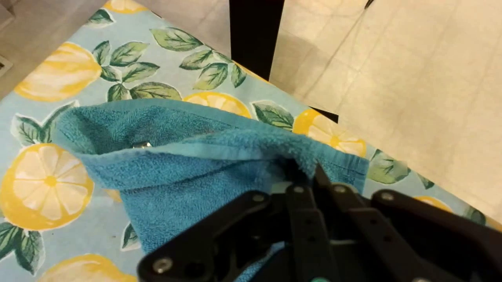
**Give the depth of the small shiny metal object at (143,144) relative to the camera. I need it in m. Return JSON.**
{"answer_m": 0.265}

